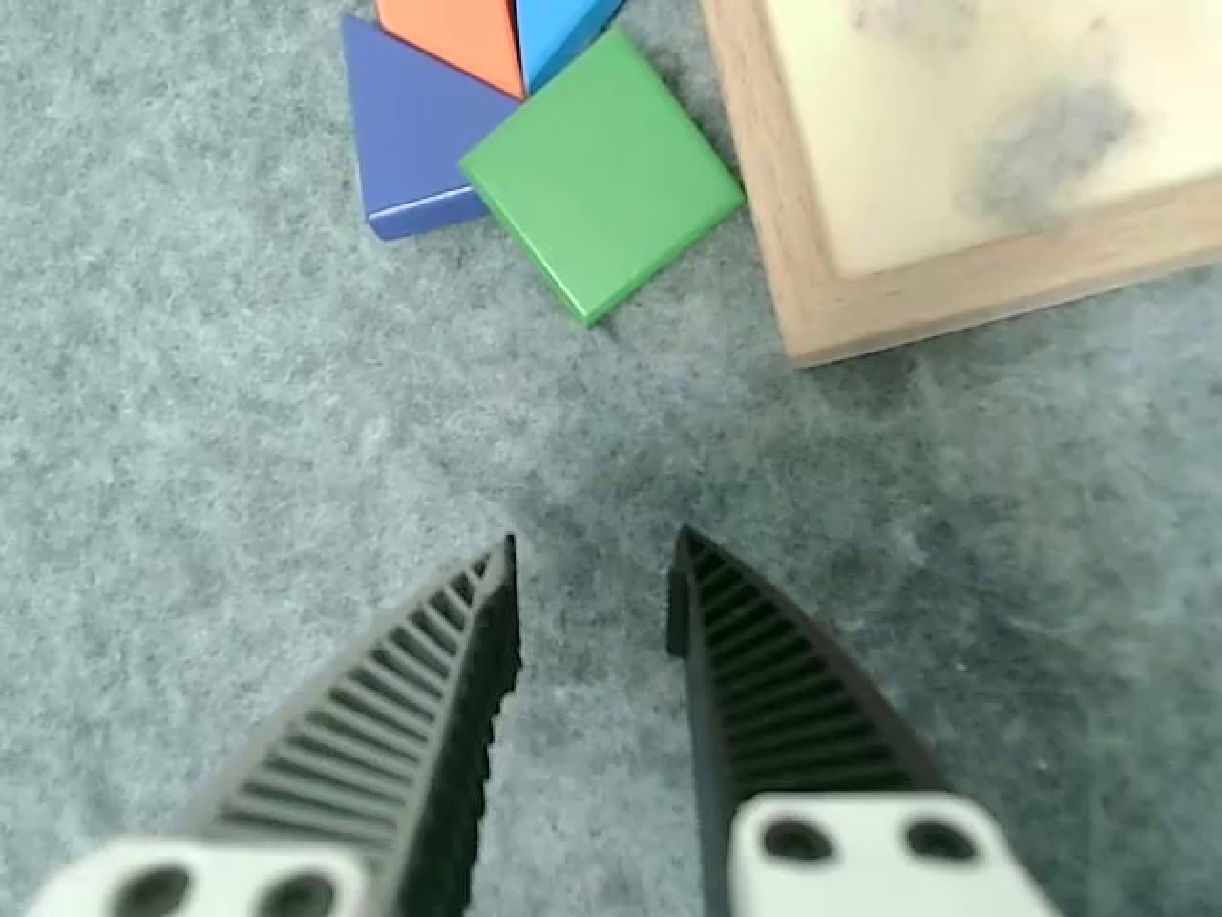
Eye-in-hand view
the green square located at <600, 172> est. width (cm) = 3.4
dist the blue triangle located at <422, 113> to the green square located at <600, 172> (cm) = 4.1
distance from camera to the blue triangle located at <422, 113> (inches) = 6.3
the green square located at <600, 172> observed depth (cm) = 14.3
